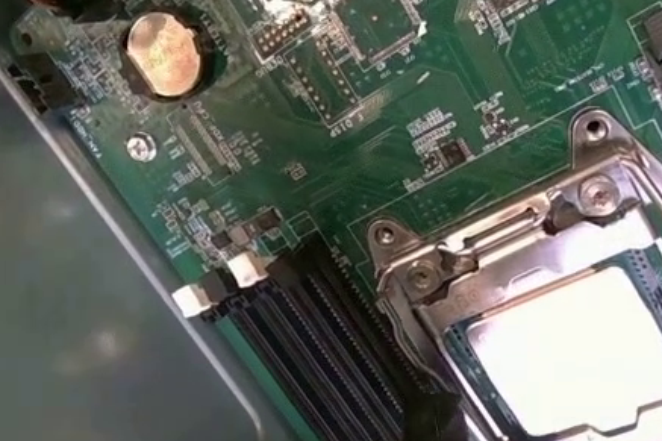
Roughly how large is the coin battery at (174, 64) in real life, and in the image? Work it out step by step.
True span: about 2.0 cm
Endpoints: (143, 15), (191, 91)
Span in the image = sqrt((191 - 143)^2 + (91 - 15)^2) = 90 px
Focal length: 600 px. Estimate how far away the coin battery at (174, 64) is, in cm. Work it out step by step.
Depth = focal length * true span / span in the image = 600 * 2.0 / 90 = 13.3 cm
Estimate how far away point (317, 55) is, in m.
0.139
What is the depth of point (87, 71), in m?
0.155
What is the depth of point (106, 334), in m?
0.149
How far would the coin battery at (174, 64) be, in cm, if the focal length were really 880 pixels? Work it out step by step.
Depth = focal length * true span / span in the image = 880 * 2.0 / 90 = 19.6 cm
